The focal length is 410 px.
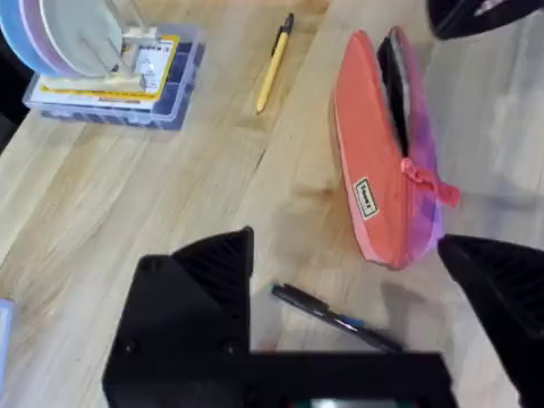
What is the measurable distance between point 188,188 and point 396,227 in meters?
0.227

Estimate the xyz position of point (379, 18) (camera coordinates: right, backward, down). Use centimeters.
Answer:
(13.2, -51.9, -22.9)

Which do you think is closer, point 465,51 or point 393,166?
point 393,166

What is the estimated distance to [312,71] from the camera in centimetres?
49.9

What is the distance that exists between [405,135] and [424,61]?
0.185 meters

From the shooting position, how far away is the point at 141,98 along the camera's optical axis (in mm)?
466

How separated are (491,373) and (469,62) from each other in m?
0.330

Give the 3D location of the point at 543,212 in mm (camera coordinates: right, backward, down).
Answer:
(261, -408, 8)

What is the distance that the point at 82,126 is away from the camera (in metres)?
0.505

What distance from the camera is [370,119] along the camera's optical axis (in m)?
0.368

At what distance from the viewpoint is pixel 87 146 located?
1.618ft

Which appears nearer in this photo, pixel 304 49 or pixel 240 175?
pixel 240 175

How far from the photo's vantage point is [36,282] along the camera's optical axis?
43.4 centimetres

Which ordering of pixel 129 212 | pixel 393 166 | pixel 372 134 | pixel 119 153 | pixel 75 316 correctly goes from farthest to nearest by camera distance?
pixel 119 153 > pixel 129 212 > pixel 75 316 > pixel 372 134 > pixel 393 166

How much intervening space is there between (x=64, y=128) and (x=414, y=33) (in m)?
0.444

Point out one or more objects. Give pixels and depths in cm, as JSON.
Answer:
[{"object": "black pen", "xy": [336, 321], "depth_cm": 38.2}, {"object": "yellow pen", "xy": [274, 66], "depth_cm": 49.9}]

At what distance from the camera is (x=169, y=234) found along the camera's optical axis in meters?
0.439

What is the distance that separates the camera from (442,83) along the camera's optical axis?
0.474 metres
